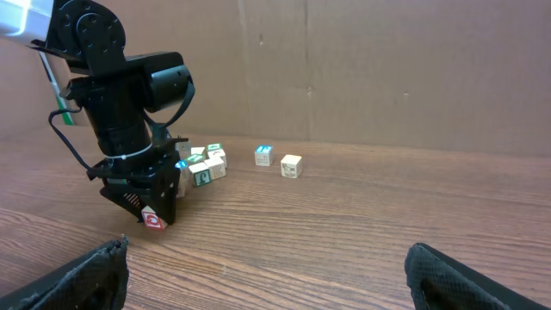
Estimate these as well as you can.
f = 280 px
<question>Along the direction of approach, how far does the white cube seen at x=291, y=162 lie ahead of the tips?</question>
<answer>~37.0 centimetres.</answer>
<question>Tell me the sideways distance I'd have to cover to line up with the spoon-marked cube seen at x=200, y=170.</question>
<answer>13.1 centimetres to the left.</answer>
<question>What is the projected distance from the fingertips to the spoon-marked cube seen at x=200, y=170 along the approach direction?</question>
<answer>~36.4 centimetres.</answer>
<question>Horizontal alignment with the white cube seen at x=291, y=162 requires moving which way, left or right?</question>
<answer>Right.</answer>
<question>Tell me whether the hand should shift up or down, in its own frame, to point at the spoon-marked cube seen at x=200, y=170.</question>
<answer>Down.</answer>
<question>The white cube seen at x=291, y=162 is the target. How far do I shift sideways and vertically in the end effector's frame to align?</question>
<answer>3.0 centimetres to the right; 14.7 centimetres down.</answer>
